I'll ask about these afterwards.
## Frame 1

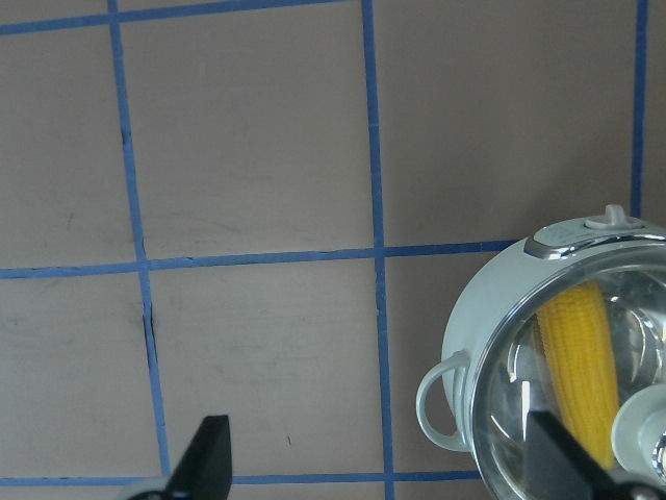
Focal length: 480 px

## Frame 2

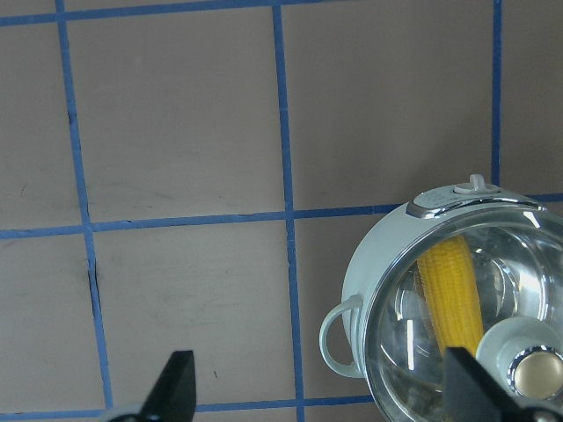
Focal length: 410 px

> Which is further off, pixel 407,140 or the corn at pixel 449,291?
Pixel 407,140.
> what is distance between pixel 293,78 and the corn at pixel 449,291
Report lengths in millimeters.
279 mm.
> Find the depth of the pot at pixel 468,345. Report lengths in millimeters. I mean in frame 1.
371 mm.
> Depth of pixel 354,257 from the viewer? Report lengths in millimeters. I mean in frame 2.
441 mm.
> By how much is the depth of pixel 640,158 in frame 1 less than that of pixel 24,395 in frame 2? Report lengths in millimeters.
71 mm.
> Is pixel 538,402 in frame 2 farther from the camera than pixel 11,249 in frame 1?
No.
